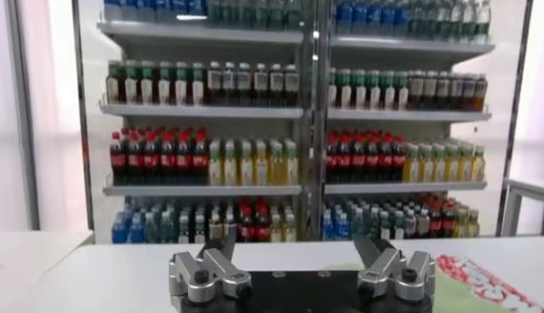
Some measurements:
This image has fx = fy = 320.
**Estimate how far from the lens the spot at (512, 145) is. I need it in m.**
1.48 m

**How far off is the shirt at (491, 297) from whoever took this picture? I need it in m.**
0.48 m

**How far back from the lens is the spot at (494, 139)? I need it in m.**
1.59 m

**how far past the spot at (484, 245) is the spot at (414, 114), depth-wise
I need it in m.**
0.82 m

**Quick one: depth of the spot at (337, 221)? I need it in m.**
1.54 m

